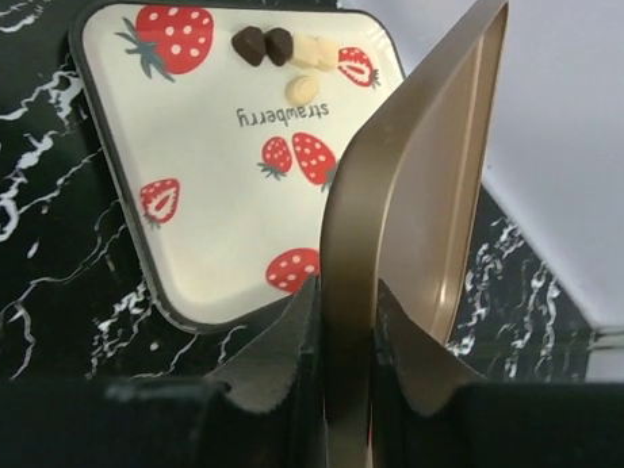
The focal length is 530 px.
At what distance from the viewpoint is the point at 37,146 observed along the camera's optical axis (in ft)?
1.212

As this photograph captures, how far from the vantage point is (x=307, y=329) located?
103mm

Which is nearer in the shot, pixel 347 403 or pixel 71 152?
pixel 347 403

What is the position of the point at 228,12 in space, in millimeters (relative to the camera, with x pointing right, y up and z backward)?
(-75, 198, -476)

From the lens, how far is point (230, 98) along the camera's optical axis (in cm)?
46.7

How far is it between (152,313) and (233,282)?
2.64 inches

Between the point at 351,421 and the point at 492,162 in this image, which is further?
the point at 492,162

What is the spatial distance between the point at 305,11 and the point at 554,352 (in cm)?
54.2

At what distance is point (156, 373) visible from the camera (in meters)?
0.385

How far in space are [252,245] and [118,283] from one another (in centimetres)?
11.1

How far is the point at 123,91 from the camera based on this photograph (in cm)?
40.9

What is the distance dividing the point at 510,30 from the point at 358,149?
0.522m

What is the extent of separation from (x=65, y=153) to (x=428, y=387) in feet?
1.203

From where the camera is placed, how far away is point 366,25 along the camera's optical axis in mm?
581

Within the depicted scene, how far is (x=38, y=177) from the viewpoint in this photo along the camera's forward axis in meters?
0.366

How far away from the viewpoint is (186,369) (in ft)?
1.306

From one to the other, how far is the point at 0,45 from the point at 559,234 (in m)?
0.674

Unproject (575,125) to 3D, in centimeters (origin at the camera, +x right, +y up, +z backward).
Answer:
(30.6, 12.6, -58.9)

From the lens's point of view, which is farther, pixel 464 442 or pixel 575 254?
pixel 575 254

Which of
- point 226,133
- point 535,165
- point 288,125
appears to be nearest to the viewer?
point 226,133

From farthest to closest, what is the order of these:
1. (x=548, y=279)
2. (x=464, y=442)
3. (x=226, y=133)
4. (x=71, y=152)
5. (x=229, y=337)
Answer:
(x=548, y=279) → (x=226, y=133) → (x=229, y=337) → (x=71, y=152) → (x=464, y=442)

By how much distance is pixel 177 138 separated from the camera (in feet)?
1.404

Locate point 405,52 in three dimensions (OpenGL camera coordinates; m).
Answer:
(0.113, 0.220, -0.629)
